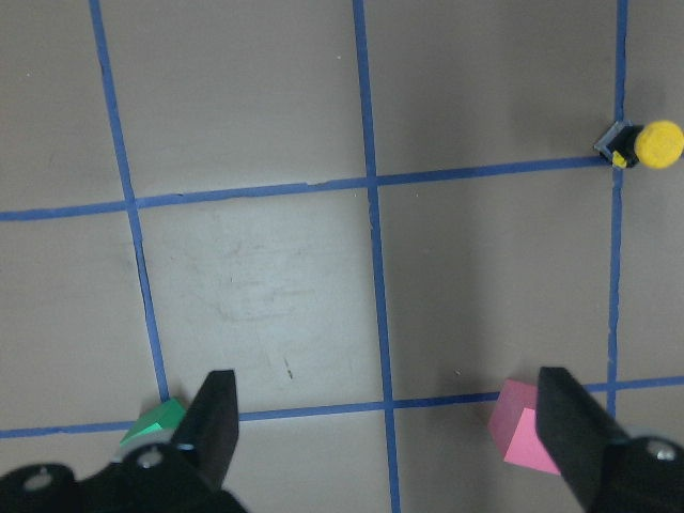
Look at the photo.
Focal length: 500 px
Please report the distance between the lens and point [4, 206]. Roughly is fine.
49 centimetres
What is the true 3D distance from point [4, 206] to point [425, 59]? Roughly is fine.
43 centimetres
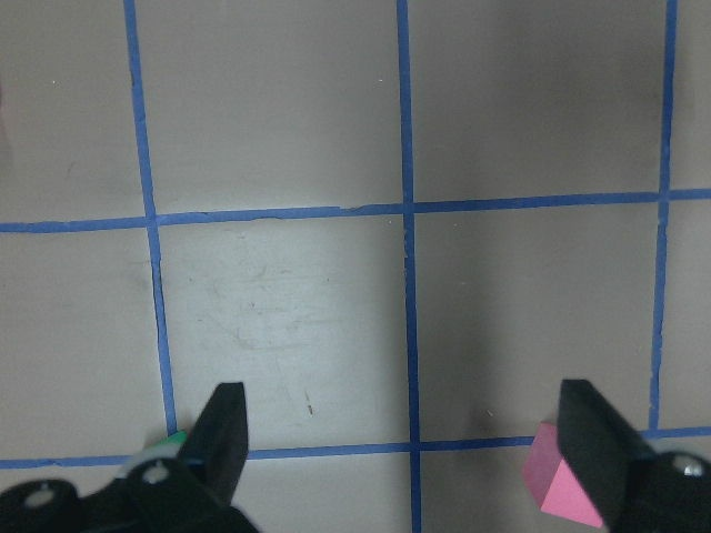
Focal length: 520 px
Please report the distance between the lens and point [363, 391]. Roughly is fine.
51 centimetres
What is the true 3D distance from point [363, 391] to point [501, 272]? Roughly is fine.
18 centimetres
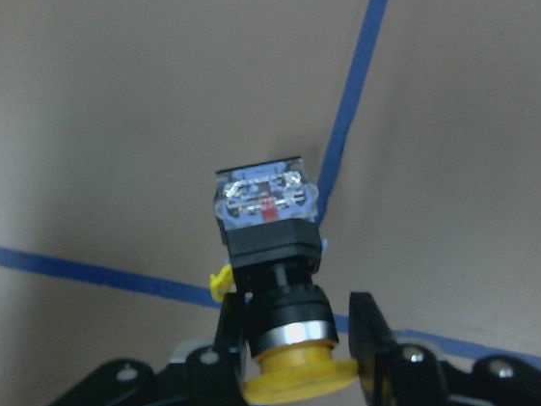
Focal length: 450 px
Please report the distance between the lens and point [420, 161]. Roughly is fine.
25 centimetres
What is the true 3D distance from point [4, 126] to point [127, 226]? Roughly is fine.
7 centimetres
